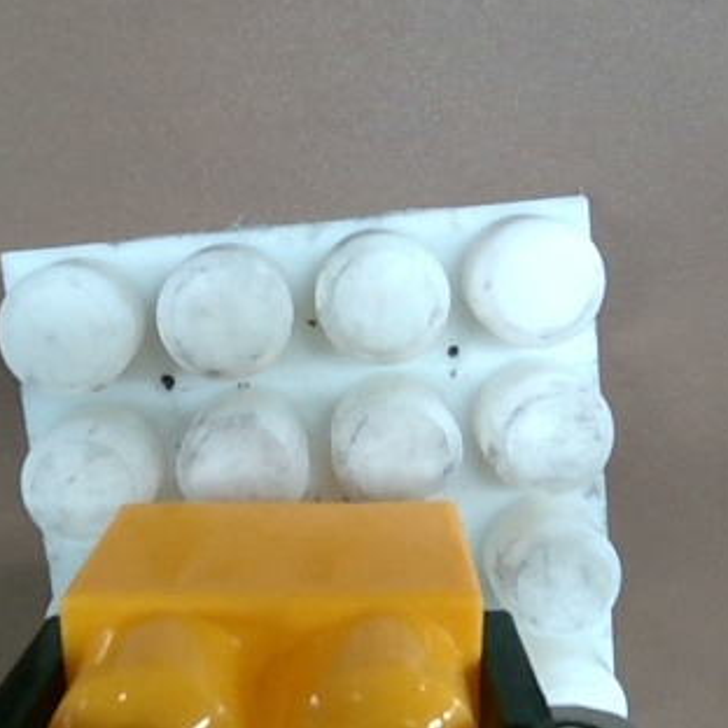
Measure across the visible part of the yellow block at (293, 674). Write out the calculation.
Physical size ≈ 5.9 cm
Edge pixels: (68, 677), (476, 673)
Apparent size = √((476 - 68)² + (677 - 673)²) = 408 px
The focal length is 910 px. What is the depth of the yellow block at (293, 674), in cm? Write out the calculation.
Distance = focal length · physical size / apparent size = 910 · 5.9 / 408 = 13.2 cm
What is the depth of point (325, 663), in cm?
12.7
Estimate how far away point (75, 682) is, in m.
0.125
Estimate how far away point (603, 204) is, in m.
0.202
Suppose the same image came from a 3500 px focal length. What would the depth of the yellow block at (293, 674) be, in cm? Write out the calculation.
Distance = focal length · physical size / apparent size = 3500 · 5.9 / 408 = 50.6 cm
